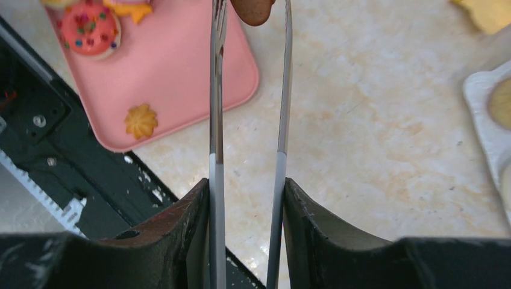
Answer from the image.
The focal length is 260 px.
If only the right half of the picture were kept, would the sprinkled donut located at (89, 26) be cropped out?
yes
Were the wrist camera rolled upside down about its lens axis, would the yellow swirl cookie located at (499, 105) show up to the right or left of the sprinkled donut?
left
